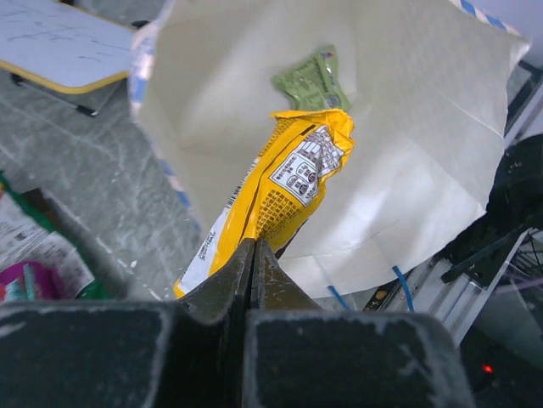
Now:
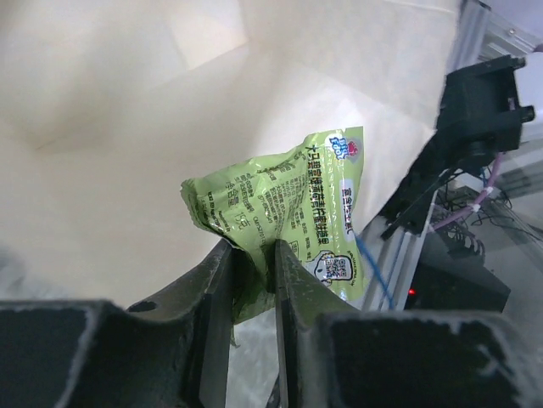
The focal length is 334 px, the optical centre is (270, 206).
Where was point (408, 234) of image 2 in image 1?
[473, 284]
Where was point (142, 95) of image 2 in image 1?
[262, 123]
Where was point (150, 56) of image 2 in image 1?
[274, 95]
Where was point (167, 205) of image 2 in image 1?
hidden
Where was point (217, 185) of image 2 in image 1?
moved
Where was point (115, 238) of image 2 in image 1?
hidden
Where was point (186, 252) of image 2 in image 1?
hidden
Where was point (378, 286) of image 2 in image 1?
hidden
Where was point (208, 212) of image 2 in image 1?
moved
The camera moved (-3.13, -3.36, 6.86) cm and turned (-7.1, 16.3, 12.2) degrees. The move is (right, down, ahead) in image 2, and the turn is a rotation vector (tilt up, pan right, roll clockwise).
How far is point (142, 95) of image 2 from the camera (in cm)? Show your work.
Match in image 1: (262, 123)
Lens distortion: small
Corrected for the turn = (262, 123) rotated by (7.1, -16.3, -12.2) degrees = (137, 86)
Parallax in y = 86 - 95 = -9 px, too small to triangulate
Depth ≈ 36.8 cm
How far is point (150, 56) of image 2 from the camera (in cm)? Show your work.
Match in image 1: (274, 95)
Lens distortion: small
Corrected for the turn = (274, 95) rotated by (7.1, -16.3, -12.2) degrees = (143, 52)
Parallax in x = 143 - 150 = -7 px, too small to triangulate
Depth ≈ 35.9 cm
